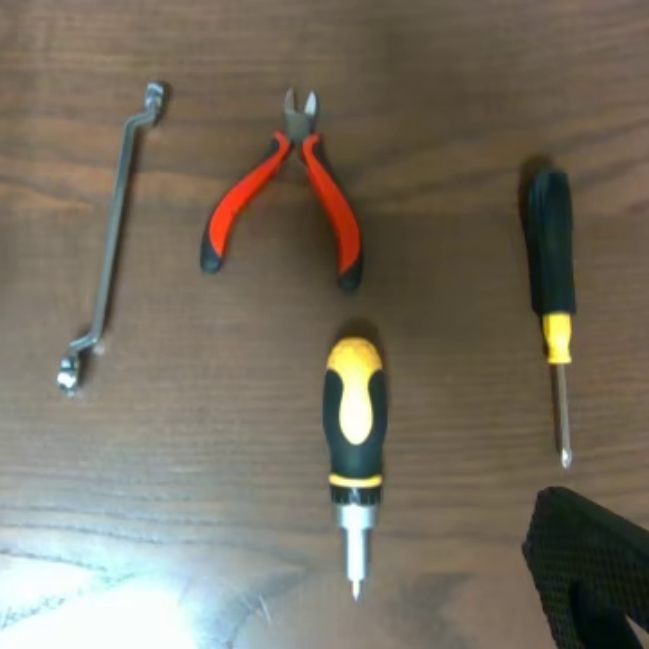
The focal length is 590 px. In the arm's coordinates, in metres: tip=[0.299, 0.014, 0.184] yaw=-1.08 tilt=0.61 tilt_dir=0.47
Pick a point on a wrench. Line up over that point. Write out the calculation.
Wrench: at (154, 92)
Going straight down, the gripper lands at: (238, 466)
Offset right in the picture ≈ -0.046 m
Offset up in the picture ≈ 0.192 m
Picture right, in the arm's axes = (cos(yaw), sin(yaw)) = (cos(-1.08), sin(-1.08)) = (0.471, -0.882)
Picture up, in the arm's axes = (-sin(yaw), cos(yaw)) = (0.882, 0.471)
Move = offset right × picture right + offset up × picture up = -0.046 × (0.471, -0.882) + 0.192 × (0.882, 0.471) = (0.148, 0.131) m
New position = tip + move = (0.299, 0.014) + (0.148, 0.131) = (0.447, 0.145) m
Length of the move = √(0.148² + 0.131²) = 0.198 m
Already lined up (within 0.02 m)? 0.198 ≥ 0.02, so no
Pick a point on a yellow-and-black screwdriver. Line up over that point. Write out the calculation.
Yellow-and-black screwdriver: at (354, 372)
Going straight down, the gripper lands at: (238, 466)
Offset right in the picture ≈ 0.053 m
Offset up in the picture ≈ 0.043 m
Picture right, in the arm's axes = (cos(yaw), sin(yaw)) = (cos(-1.08), sin(-1.08)) = (0.471, -0.882)
Picture up, in the arm's axes = (-sin(yaw), cos(yaw)) = (0.882, 0.471)
Move = offset right × picture right + offset up × picture up = 0.053 × (0.471, -0.882) + 0.043 × (0.882, 0.471) = (0.063, -0.026) m
New position = tip + move = (0.299, 0.014) + (0.063, -0.026) = (0.362, -0.012) m
Length of the move = √(0.063² + (-0.026)²) = 0.068 m
Already lined up (within 0.02 m)? 0.068 ≥ 0.02, so no
